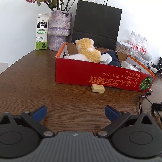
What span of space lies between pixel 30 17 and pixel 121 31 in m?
0.650

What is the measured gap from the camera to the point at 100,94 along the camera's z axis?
22.9 centimetres

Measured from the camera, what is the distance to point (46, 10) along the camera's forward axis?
1.512 feet

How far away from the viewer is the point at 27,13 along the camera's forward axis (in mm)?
450

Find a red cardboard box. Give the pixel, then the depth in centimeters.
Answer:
(89,74), 22.9 centimeters

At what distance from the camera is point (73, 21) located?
0.488 meters

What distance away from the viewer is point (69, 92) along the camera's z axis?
0.715 ft

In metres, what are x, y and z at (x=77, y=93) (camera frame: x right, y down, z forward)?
(-0.010, 0.030, 0.220)

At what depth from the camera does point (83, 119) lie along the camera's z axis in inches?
6.30

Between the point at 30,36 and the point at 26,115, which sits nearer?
the point at 26,115

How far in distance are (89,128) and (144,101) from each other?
201 millimetres

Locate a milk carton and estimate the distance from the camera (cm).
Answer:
(41, 31), 45.6 cm

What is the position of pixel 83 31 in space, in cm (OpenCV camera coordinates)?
(1.5, -27.2, 46.2)

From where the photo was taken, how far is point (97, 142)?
0.160 ft

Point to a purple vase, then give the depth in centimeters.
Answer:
(59,29), 43.9 centimeters

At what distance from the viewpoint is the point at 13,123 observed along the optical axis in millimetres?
59

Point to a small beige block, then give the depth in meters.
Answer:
(98, 88), 0.231 meters

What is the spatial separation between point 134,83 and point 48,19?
539 millimetres

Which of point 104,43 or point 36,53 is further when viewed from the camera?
point 104,43

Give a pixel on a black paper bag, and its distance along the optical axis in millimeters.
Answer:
(96, 23), 439 millimeters

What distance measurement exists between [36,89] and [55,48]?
36.7 cm

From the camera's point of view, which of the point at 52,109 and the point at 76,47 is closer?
the point at 52,109

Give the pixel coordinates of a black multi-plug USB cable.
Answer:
[148,94]
